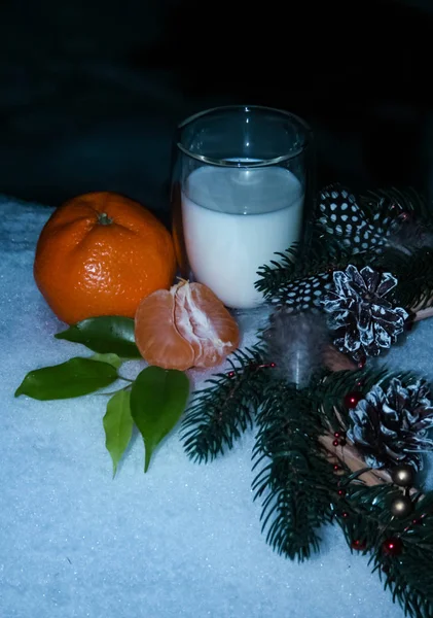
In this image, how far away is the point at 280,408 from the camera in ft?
1.69

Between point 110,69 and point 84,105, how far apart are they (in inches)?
2.6

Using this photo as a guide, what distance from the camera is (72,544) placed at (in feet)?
1.65

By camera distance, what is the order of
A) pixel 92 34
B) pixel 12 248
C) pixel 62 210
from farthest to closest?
pixel 92 34, pixel 12 248, pixel 62 210

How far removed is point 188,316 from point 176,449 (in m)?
0.10

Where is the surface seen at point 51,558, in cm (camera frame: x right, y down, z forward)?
(-10, 15, 49)

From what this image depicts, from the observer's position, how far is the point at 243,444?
56cm

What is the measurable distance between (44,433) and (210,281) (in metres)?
0.19

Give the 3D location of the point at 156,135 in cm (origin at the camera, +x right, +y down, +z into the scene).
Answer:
(-8, -24, 114)

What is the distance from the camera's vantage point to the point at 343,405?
0.52 metres

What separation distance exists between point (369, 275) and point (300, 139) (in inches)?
7.2

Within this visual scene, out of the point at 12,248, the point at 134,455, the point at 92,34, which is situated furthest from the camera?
the point at 92,34

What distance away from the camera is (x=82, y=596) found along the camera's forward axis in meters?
0.47

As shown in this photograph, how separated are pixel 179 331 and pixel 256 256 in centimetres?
9

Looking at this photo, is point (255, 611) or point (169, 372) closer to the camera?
point (255, 611)

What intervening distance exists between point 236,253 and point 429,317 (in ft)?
0.58

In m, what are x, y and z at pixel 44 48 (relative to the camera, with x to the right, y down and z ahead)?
(-0.24, -0.36, 1.13)

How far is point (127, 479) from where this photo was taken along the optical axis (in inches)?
21.4

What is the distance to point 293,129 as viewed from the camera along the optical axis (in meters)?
0.69

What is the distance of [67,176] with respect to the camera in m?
1.15

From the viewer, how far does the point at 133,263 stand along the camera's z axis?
633 millimetres

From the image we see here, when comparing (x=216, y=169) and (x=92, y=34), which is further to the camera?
(x=92, y=34)
